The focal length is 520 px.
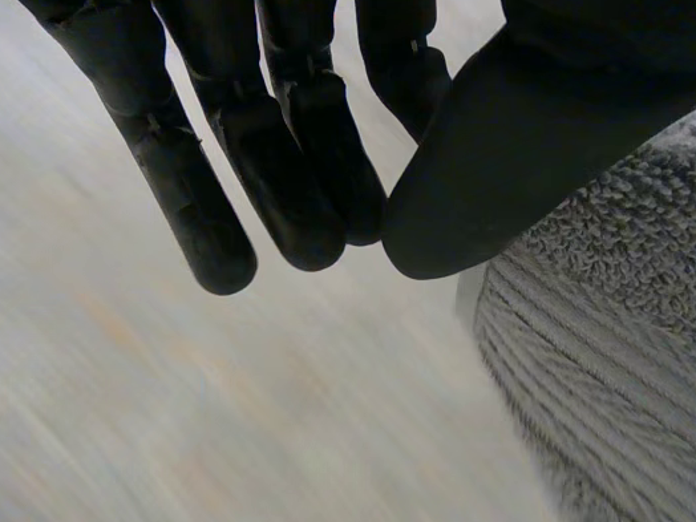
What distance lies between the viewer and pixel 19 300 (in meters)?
0.543

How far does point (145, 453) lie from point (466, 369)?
33.2 centimetres

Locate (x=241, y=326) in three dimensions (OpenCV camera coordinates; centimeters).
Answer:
(-11.0, 6.8, 54.3)

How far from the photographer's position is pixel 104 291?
1.797 ft

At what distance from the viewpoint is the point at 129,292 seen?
548 mm

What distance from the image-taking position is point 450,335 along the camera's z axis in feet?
1.786

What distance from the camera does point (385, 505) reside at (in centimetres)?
50.6

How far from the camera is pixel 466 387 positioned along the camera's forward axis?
53.2 centimetres

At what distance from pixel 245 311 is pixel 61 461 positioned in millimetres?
226

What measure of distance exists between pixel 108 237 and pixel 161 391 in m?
0.172

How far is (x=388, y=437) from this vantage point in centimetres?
52.0

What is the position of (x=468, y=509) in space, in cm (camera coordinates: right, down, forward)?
(12.0, 24.8, 50.6)

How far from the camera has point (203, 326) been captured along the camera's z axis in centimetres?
54.2

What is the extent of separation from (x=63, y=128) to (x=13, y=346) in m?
0.239

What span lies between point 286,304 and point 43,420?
262 millimetres

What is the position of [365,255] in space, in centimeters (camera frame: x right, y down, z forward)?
(2.0, -0.5, 56.1)

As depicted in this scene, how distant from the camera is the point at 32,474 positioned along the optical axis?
50.6 cm

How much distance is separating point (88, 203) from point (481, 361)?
1.475ft
